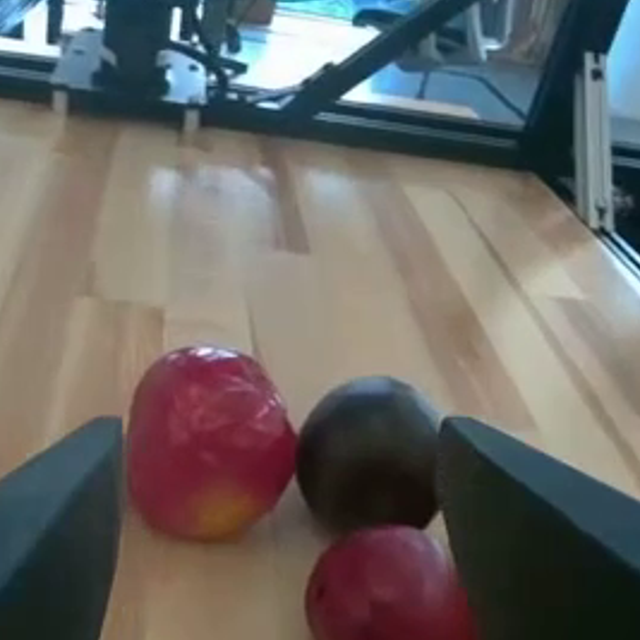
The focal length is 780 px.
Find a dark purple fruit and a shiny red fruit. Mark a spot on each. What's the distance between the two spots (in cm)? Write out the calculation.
Dark purple fruit: at (375, 454), depth ≈ 25.8 cm
Shiny red fruit: at (207, 442), depth ≈ 24.9 cm
Offset in the image plane ≈ 5.6 cm
Depth offset = 25.8 − 24.9 = 0.9 cm
Total distance = √(offset in the image plane² + depth offset²) = √(5.6² + 0.9²) = 5.7 cm
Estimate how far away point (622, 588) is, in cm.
6.6
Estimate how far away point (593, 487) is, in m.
0.082
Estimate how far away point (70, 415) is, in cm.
31.6
